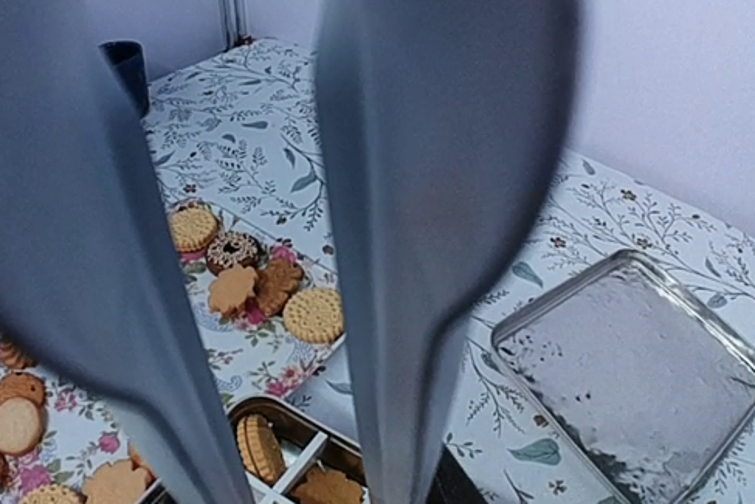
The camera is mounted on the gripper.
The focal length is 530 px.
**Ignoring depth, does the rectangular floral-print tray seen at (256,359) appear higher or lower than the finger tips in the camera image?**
In the camera image, the rectangular floral-print tray seen at (256,359) appears higher than the finger tips.

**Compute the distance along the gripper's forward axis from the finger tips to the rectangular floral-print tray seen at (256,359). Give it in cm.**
Something like 20.4 cm.

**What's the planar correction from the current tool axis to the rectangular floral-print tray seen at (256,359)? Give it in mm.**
Shift 41 mm to the left and 166 mm down.

